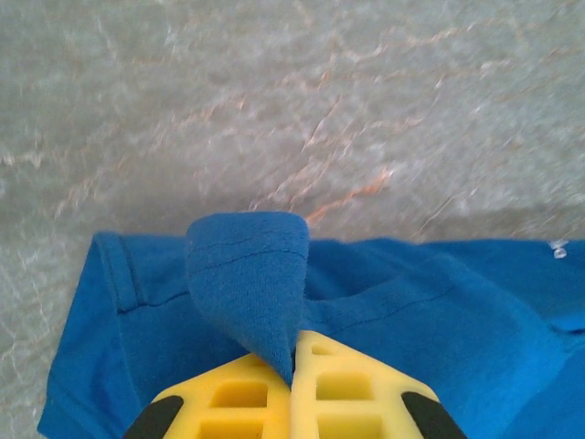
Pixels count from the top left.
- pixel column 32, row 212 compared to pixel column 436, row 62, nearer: Pixel column 32, row 212.
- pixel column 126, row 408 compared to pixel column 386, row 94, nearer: Pixel column 126, row 408.
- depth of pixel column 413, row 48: 29 cm.
